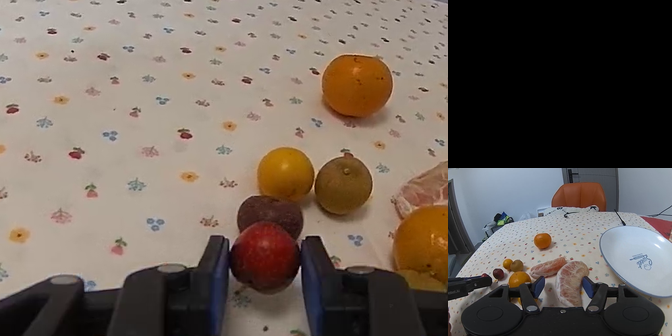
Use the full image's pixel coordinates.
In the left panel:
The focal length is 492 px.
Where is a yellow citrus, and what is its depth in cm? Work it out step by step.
Location: (285, 173)
Opposite edges: (257, 168), (313, 179)
Size in the image = sqrt((313 - 257)^2 + (179 - 168)^2) = 57 px
Physical size ≈ 2.6 cm
Distance from the camera = focal length * physical size / size in the image = 492 * 2.6 / 57 = 22.4 cm
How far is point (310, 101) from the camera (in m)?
0.303
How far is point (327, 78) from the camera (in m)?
0.288
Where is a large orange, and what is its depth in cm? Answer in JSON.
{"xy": [438, 244], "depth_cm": 18.4}
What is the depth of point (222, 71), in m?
0.305
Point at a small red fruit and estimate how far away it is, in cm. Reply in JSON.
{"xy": [266, 256], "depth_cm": 14.7}
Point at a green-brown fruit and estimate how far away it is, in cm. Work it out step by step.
Location: (343, 186)
Opposite edges: (317, 204), (367, 168)
Size in the image = sqrt((367 - 317)^2 + (204 - 168)^2) = 62 px
Physical size ≈ 2.8 cm
Distance from the camera = focal length * physical size / size in the image = 492 * 2.8 / 62 = 22.2 cm
